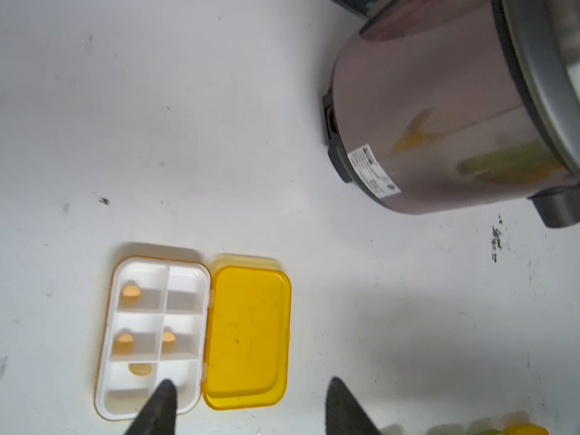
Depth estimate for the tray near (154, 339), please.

8.2in

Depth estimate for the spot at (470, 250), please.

17.3in

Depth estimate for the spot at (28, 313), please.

6.7in

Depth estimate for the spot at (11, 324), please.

6.5in

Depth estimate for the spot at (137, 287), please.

8.1in

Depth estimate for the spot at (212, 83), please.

10.3in

